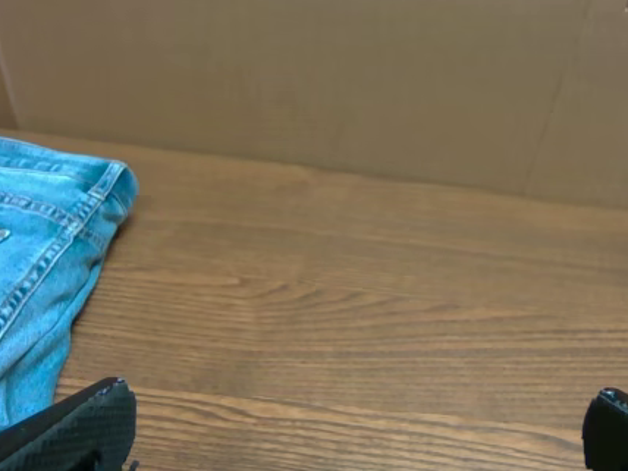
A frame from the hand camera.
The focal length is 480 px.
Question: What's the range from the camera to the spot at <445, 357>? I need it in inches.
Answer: 13.3in.

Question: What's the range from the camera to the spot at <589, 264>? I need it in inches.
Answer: 18.2in.

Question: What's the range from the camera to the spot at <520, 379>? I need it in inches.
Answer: 12.8in.

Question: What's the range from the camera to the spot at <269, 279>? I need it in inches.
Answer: 16.0in.

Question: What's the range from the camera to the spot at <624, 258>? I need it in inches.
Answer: 18.9in.

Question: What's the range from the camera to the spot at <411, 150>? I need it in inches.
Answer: 23.2in.

